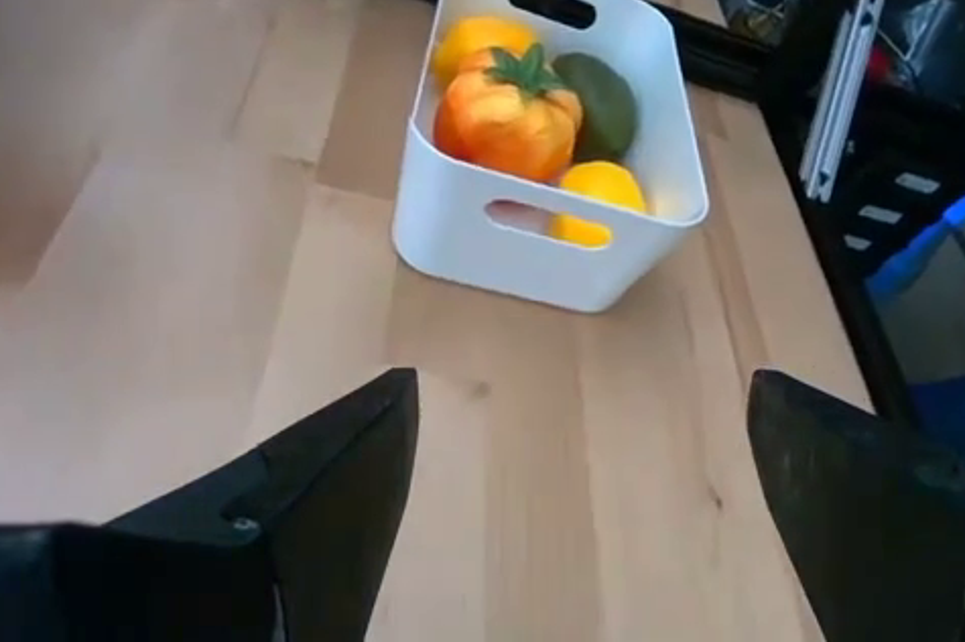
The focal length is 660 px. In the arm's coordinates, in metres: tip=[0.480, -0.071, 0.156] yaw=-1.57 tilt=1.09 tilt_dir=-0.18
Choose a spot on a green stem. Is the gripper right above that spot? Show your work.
Green stem: at (525, 72)
Spot straight below the gripper: (403, 631)
Offset right in the image ≈ 0.016 m
Offset up in the image ≈ 0.248 m
Image right, in the arm's axes = (cos(yaw), sin(yaw)) = (cos(-1.57), sin(-1.57)) = (0.001, -1.000)
Image up, in the arm's axes = (-sin(yaw), cos(yaw)) = (1.000, 0.001)
Move = offset right · image right + offset up · image up = 0.016 · (0.001, -1.000) + 0.248 · (1.000, 0.001) = (0.248, -0.016) m
New position = tip + move = (0.480, -0.071) + (0.248, -0.016) = (0.728, -0.087) m
Distance to move = √(0.248² + (-0.016)²) = 0.249 m
Lined up (within 0.02 m)? 0.249 ≥ 0.02, so no
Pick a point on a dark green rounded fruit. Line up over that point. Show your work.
Dark green rounded fruit: at (604, 104)
Spot straight below the gripper: (403, 631)
Offset right in the image ≈ 0.071 m
Offset up in the image ≈ 0.272 m
Image right, in the arm's axes = (cos(yaw), sin(yaw)) = (cos(-1.57), sin(-1.57)) = (0.001, -1.000)
Image up, in the arm's axes = (-sin(yaw), cos(yaw)) = (1.000, 0.001)
Move = offset right · image right + offset up · image up = 0.071 · (0.001, -1.000) + 0.272 · (1.000, 0.001) = (0.272, -0.071) m
New position = tip + move = (0.480, -0.071) + (0.272, -0.071) = (0.752, -0.142) m
Distance to move = √(0.272² + (-0.071)²) = 0.281 m
Lined up already (within 0.02 m)? 0.281 ≥ 0.02, so no
